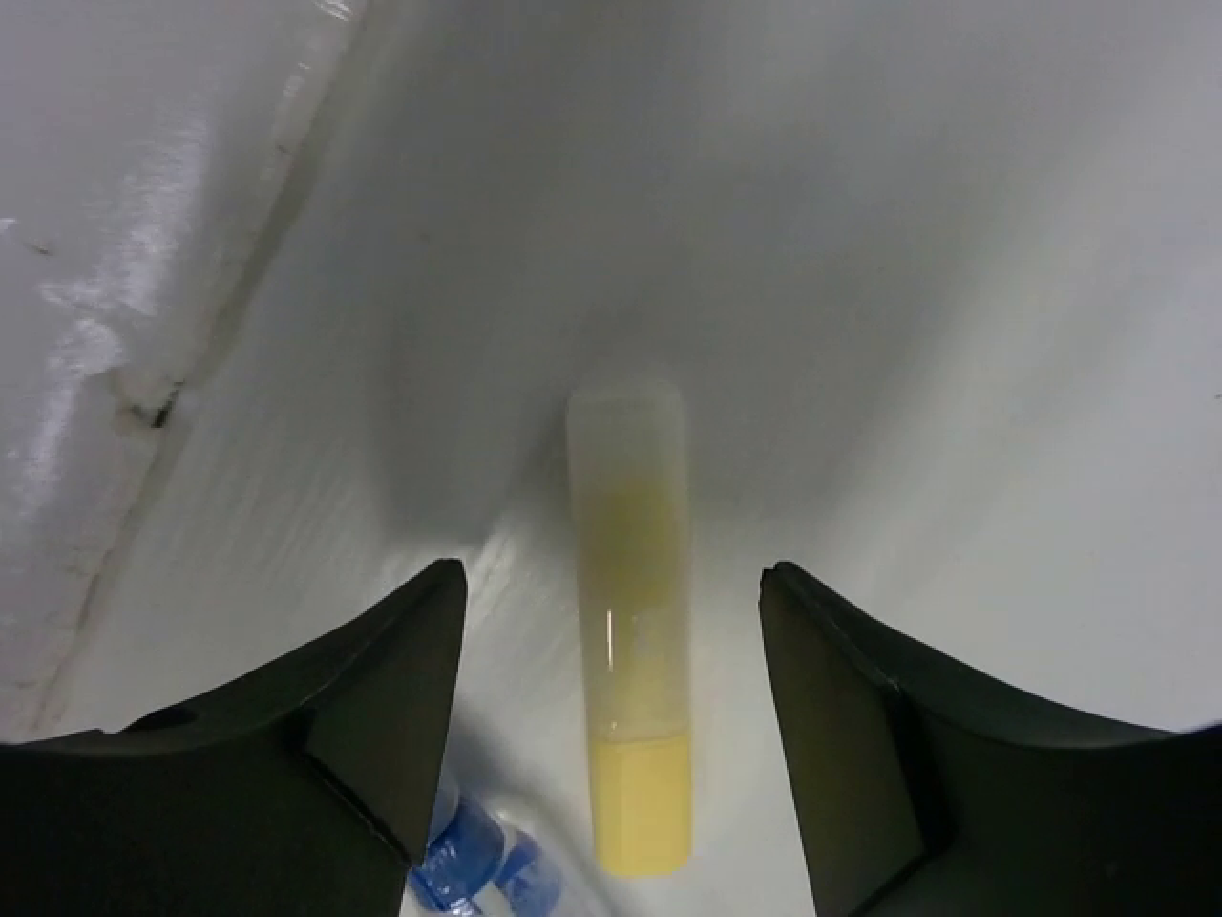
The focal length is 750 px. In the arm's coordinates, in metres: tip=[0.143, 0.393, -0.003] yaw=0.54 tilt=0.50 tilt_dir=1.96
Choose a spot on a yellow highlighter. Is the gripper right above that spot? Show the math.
Yellow highlighter: at (625, 428)
Spot straight below the gripper: (606, 548)
Offset right in the picture ≈ 0.004 m
Offset up in the picture ≈ 0.027 m
Picture right, in the arm's axes = (cos(yaw), sin(yaw)) = (cos(0.54), sin(0.54)) = (0.858, 0.514)
Picture up, in the arm's axes = (-sin(yaw), cos(yaw)) = (-0.514, 0.858)
Move = offset right × picture right + offset up × picture up = 0.004 × (0.858, 0.514) + 0.027 × (-0.514, 0.858) = (-0.010, 0.025) m
Target = tip + move = (0.143, 0.393) + (-0.010, 0.025) = (0.133, 0.418) m
Distance to move = √((-0.010)² + 0.025²) = 0.027 m
Lined up (within 0.02 m)? 0.027 ≥ 0.02, so no
